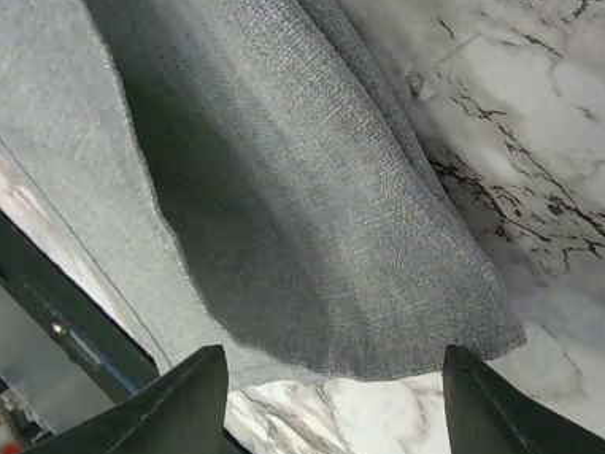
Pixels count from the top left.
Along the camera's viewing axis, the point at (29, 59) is 23.4 centimetres out.
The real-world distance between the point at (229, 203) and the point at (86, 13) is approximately 6.6 centimetres.
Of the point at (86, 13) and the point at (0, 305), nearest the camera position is the point at (86, 13).
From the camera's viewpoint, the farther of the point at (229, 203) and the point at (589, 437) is the point at (229, 203).
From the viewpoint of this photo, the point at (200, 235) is 21.0 centimetres away.
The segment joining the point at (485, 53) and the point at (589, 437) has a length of 7.7 centimetres.
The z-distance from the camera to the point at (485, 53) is 12.5 centimetres.
